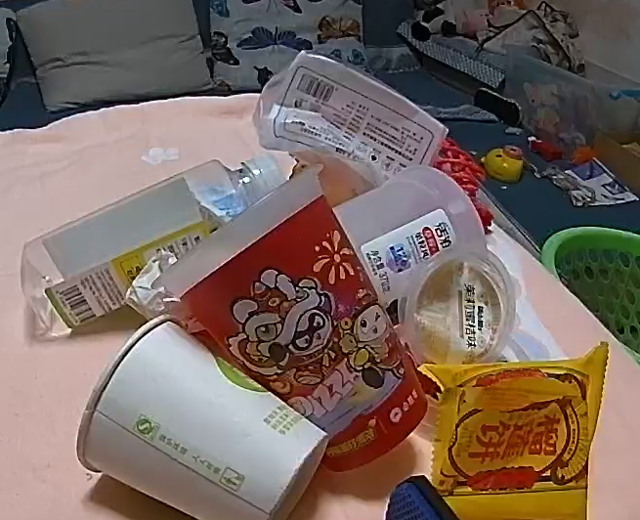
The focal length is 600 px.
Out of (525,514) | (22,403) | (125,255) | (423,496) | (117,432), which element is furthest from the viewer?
(125,255)

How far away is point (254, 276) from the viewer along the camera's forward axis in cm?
22.7

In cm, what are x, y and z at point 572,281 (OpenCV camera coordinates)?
(27.9, 1.7, 61.7)

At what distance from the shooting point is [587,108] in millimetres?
1587

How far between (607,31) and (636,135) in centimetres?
37.3

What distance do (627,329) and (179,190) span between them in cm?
56.3

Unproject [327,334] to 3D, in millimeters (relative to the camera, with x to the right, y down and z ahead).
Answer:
(3, 29, 233)

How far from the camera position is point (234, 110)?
0.673 m

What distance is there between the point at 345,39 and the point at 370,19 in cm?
24.0

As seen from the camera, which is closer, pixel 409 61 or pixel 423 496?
pixel 423 496

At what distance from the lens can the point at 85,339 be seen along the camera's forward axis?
1.070 ft

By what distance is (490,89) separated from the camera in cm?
201.0

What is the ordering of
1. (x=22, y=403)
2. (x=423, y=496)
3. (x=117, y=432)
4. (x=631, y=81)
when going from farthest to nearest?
(x=631, y=81)
(x=22, y=403)
(x=117, y=432)
(x=423, y=496)

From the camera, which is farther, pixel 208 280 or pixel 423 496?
pixel 208 280

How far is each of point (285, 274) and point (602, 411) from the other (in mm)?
226

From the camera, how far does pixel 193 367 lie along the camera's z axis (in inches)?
8.90

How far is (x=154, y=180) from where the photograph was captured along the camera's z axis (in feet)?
1.711

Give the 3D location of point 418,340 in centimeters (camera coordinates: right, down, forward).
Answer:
(4.9, 3.8, 29.0)

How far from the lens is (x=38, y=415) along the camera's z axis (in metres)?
0.271

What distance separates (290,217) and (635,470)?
0.237 metres

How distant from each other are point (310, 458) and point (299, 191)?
103 millimetres

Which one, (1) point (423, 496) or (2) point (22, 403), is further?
(2) point (22, 403)

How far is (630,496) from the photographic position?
0.894ft
